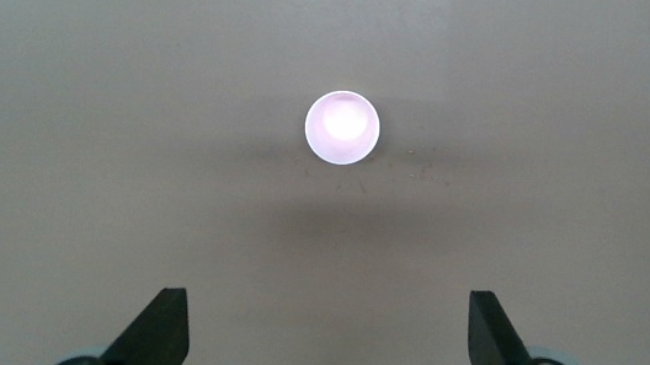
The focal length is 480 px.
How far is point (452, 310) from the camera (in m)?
0.605
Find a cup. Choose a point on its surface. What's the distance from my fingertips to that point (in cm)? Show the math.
Where the fingertips would meet: pixel (330, 301), depth ≈ 16.4 cm
Cup: pixel (342, 127), depth ≈ 55.2 cm
Forward = object depth - fingertip depth = 55.2 - 16.4 = 38.8 cm
Right of the fingertips ≈ -1.0 cm
Down from the fingertips ≈ -5.5 cm
Straight-line distance = sqrt(forward^2 + right^2 + down^2) = sqrt(38.8^2 + (-1.0)^2 + (-5.5)^2) = 39.2 cm
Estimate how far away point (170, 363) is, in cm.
13.6
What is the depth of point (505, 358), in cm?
11.4
